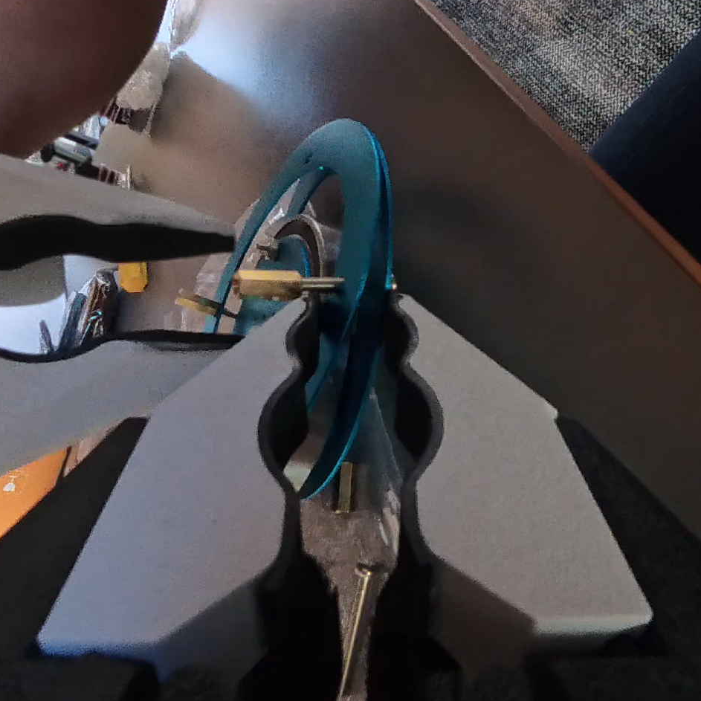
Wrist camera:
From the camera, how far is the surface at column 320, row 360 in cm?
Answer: About 14.3 centimetres
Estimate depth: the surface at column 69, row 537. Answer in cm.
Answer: About 7.5 centimetres
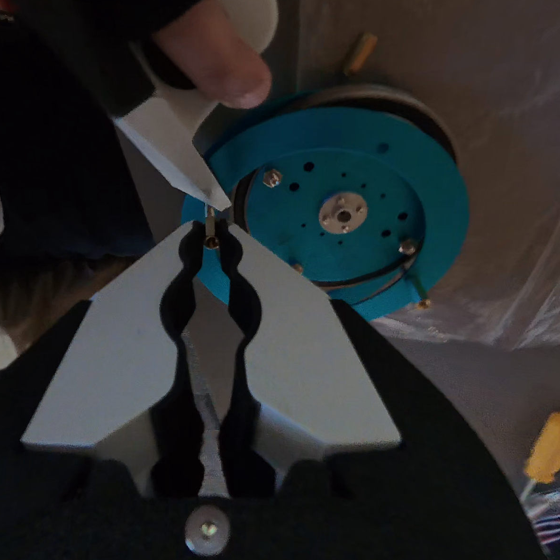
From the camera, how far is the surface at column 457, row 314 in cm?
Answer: About 23.7 centimetres
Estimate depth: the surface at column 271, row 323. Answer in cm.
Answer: About 8.9 centimetres
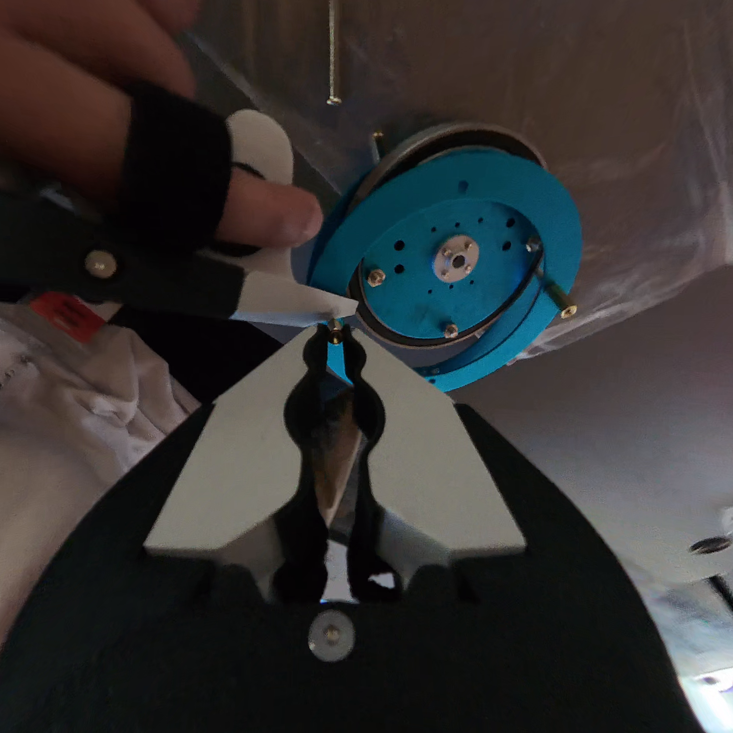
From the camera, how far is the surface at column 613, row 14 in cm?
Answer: About 14.3 centimetres
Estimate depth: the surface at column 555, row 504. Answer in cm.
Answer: About 7.3 centimetres
